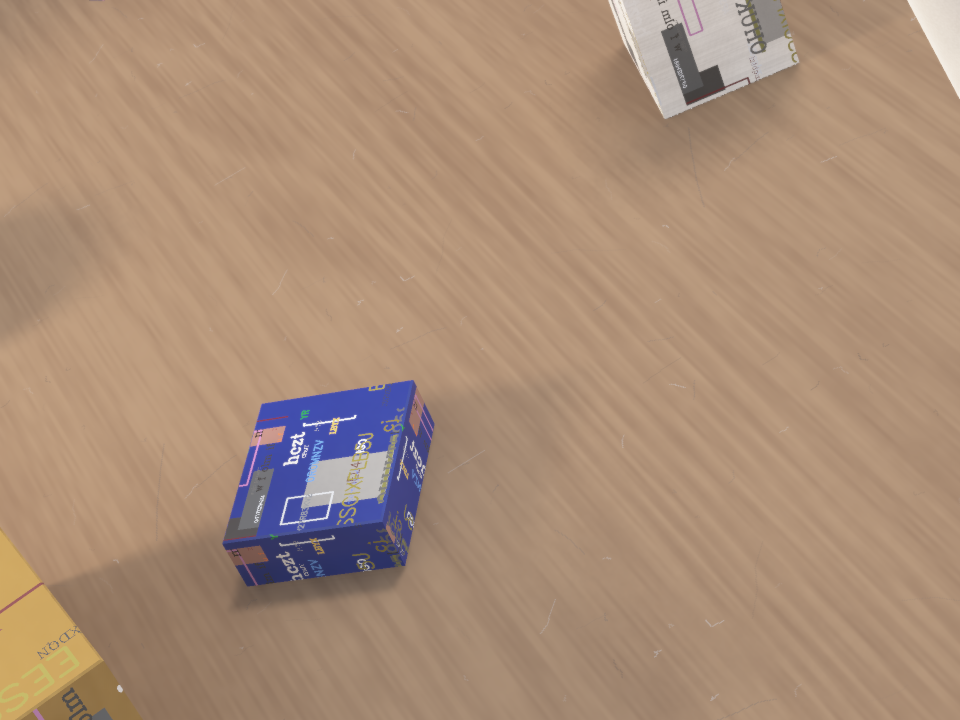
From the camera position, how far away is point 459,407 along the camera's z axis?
102.5 centimetres

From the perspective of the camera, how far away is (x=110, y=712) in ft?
2.82

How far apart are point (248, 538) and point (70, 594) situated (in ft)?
0.33

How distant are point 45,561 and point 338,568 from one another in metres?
0.15

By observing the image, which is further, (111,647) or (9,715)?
(111,647)

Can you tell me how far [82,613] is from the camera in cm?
100.9

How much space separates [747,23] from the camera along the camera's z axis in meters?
1.10

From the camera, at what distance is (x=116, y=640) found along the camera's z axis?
990 millimetres

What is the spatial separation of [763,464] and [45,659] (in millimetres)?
282

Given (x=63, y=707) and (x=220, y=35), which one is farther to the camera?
(x=220, y=35)

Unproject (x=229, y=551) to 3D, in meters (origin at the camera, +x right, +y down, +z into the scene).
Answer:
(-0.100, 0.076, 0.973)

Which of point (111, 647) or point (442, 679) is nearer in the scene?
point (442, 679)

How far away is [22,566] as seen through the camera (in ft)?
2.95

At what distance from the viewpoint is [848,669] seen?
853 mm

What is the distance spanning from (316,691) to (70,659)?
11.5 cm

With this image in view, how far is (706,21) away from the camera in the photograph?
109.7 cm

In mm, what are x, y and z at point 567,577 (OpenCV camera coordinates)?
(33, 83, 931)

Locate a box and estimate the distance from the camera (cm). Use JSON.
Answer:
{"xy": [330, 484], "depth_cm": 97.3}
